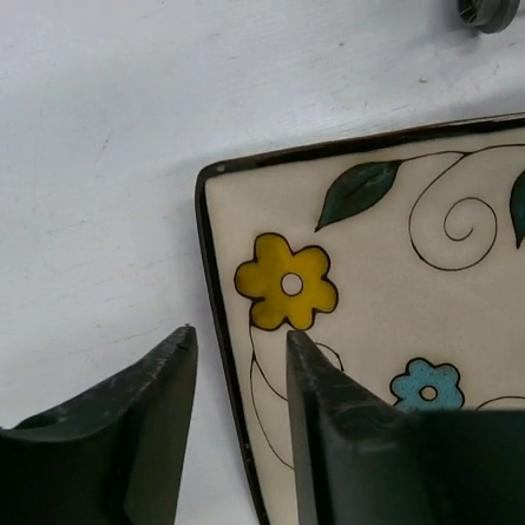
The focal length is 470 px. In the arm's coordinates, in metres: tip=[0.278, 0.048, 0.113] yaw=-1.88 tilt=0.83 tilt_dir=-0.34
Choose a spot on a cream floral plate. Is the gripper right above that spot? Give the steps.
Cream floral plate: pixel (455, 260)
Where the gripper would land: (241, 314)
Error right in the image ~ 0.095 m
Error up in the image ~ 0.026 m
Image right, in the arm's axes = (cos(yaw), sin(yaw)) = (cos(-1.88), sin(-1.88)) = (-0.304, -0.953)
Image up, in the arm's axes = (-sin(yaw), cos(yaw)) = (0.953, -0.304)
Move = error right * image right + error up * image up = 0.095 * (-0.304, -0.953) + 0.026 * (0.953, -0.304) = (-0.004, -0.098) m
Goal = tip + move = (0.278, 0.048) + (-0.004, -0.098) = (0.274, -0.050) m
Length of the move = sqrt((-0.004)**2 + (-0.098)**2) = 0.098 m
Lined up (within 0.02 m)? 0.098 >= 0.02, so no
